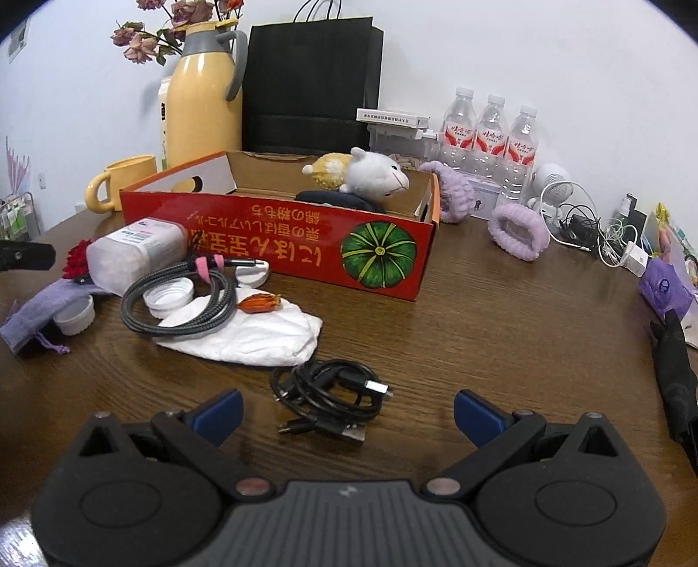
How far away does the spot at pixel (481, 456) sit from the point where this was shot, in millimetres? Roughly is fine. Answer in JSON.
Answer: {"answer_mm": 67}
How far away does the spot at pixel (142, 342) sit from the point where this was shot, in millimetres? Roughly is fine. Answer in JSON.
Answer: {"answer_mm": 199}
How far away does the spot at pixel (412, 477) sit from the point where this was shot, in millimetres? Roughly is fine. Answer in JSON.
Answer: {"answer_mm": 146}
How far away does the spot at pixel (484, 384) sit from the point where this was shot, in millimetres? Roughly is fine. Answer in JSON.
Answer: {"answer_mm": 203}
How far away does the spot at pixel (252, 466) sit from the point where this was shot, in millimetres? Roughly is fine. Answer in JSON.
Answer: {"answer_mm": 143}
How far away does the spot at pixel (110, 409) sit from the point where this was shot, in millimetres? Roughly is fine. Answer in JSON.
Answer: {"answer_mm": 150}
